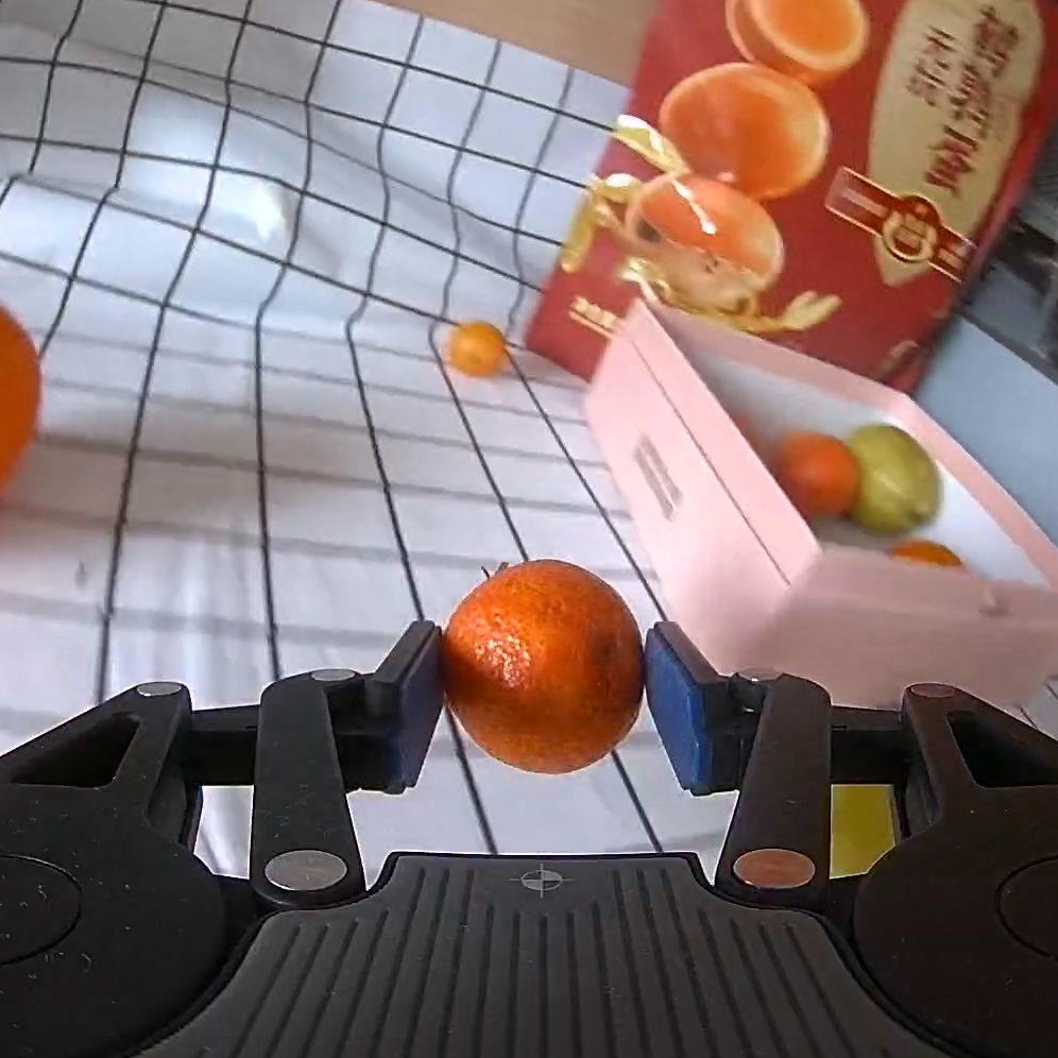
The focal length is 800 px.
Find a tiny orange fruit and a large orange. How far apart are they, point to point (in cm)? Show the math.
Tiny orange fruit: pixel (816, 467), depth ≈ 37.9 cm
Large orange: pixel (539, 649), depth ≈ 13.4 cm
Offset in the image plane ≈ 14.1 cm
Depth offset = 37.9 - 13.4 = 24.5 cm
Total distance = sqrt(offset in the image plane^2 + depth offset^2) = sqrt(14.1^2 + 24.5^2) = 28.3 cm
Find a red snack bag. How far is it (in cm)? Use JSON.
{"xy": [852, 74], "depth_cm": 37.5}
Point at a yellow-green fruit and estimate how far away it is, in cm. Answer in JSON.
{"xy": [899, 496], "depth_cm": 39.4}
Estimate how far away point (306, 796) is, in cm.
7.0
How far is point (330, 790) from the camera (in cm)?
7.2
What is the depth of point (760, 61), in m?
0.373
